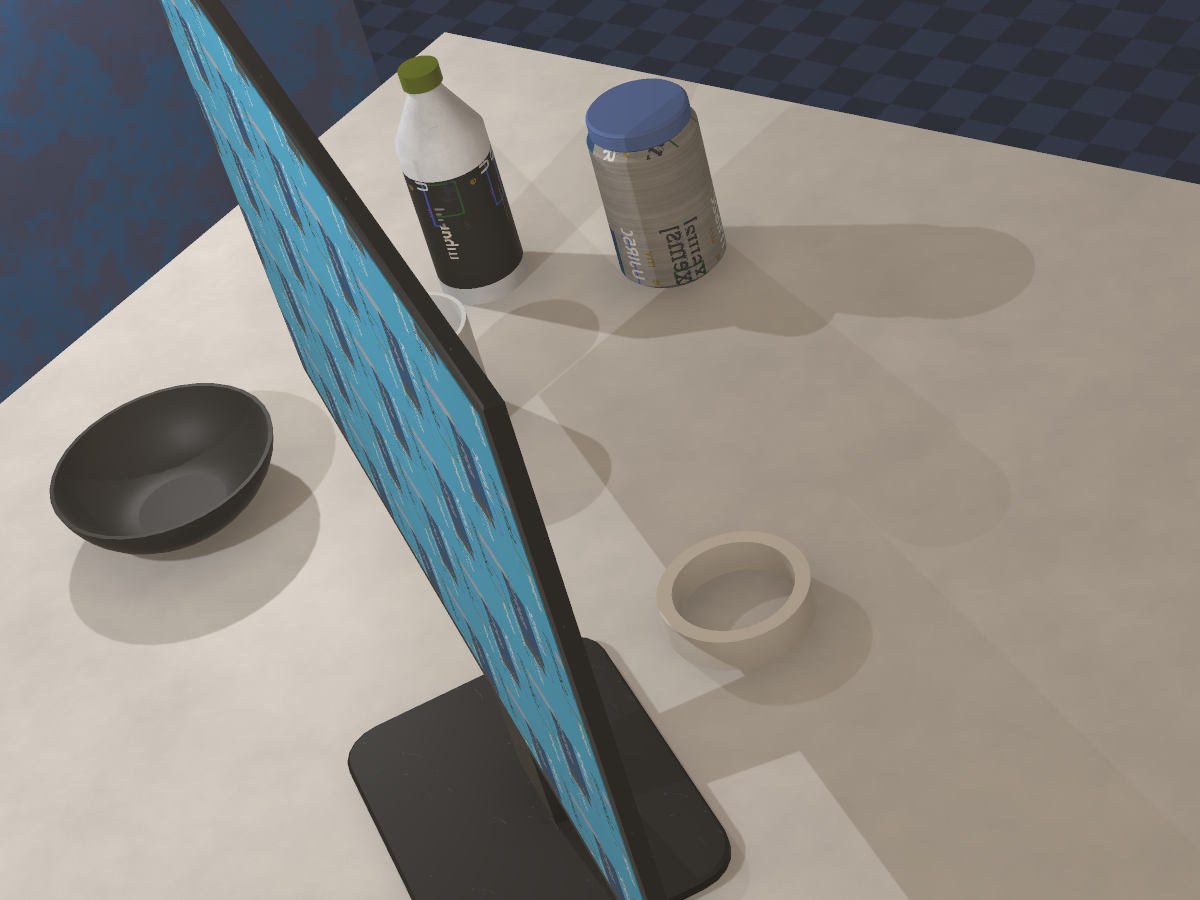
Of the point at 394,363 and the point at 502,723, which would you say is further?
the point at 502,723

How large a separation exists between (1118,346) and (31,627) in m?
0.751

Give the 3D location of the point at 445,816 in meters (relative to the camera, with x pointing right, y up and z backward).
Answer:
(-0.089, -0.211, -1.294)

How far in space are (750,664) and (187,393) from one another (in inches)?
19.59

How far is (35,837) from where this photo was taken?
137.0 centimetres

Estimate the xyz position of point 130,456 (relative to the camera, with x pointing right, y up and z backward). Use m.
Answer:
(-0.335, -0.005, -1.609)

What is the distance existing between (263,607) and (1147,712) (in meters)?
0.576

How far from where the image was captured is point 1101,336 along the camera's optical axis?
1500mm

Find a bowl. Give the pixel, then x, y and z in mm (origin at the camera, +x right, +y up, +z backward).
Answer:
(164, 469), at (-311, -14, -1610)

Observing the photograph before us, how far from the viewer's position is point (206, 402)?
5.277 feet

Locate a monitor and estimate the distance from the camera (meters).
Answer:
(466, 539), 0.976 meters

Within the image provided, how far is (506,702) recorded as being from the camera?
112.5 cm

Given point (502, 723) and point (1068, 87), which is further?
point (1068, 87)

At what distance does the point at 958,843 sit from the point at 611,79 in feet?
2.874

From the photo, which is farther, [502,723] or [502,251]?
[502,251]

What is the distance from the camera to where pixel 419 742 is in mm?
1344

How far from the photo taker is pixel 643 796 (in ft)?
4.174

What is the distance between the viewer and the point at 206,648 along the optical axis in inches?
57.66

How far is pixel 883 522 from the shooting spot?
141.2 centimetres
